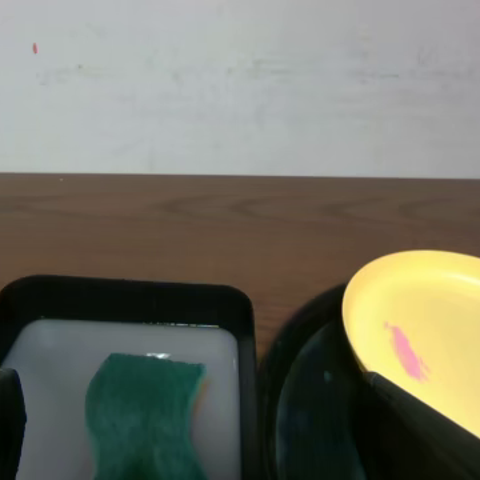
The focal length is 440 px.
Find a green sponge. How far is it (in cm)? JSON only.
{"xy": [142, 391], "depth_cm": 25.6}
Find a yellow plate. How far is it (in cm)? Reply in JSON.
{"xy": [462, 328], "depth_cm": 33.1}
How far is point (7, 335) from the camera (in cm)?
32.2
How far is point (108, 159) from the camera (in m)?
0.604
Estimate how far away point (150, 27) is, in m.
0.515
